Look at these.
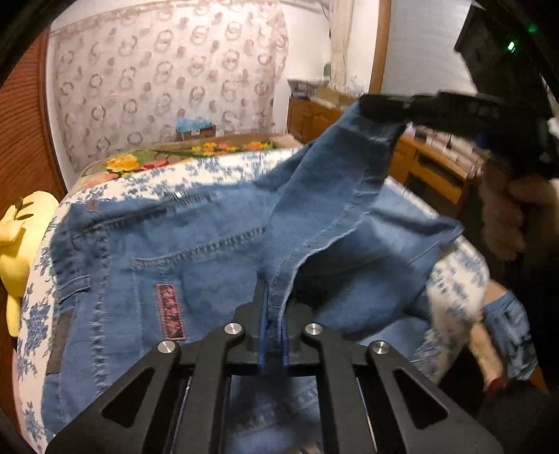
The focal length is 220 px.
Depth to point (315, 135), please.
1752 mm
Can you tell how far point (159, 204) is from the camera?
189 mm
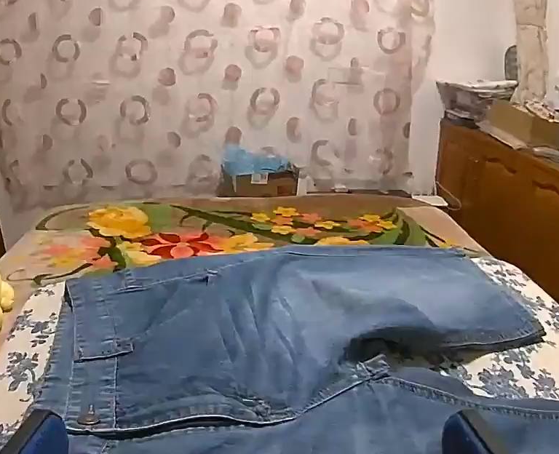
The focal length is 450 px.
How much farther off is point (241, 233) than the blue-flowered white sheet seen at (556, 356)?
868 mm
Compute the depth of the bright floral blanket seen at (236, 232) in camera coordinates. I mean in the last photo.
1260 mm
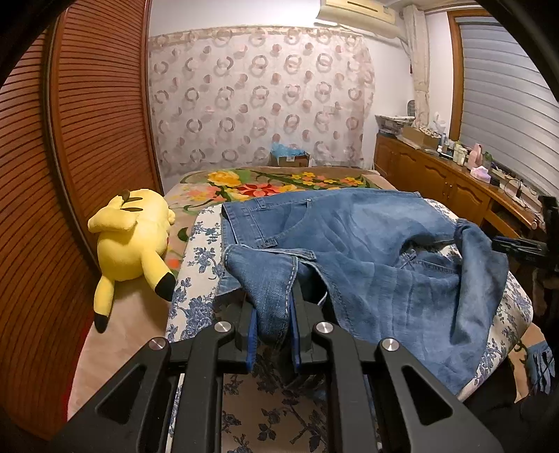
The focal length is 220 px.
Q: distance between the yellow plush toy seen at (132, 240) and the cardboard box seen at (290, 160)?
1533 mm
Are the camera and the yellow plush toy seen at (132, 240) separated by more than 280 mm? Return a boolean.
true
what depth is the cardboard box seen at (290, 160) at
1753 mm
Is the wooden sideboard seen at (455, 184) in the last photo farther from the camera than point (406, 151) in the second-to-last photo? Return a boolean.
false
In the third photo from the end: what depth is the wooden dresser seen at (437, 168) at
927 mm
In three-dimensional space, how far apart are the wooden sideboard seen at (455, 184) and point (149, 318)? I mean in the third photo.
1763 mm
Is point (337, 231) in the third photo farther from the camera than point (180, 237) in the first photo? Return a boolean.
true
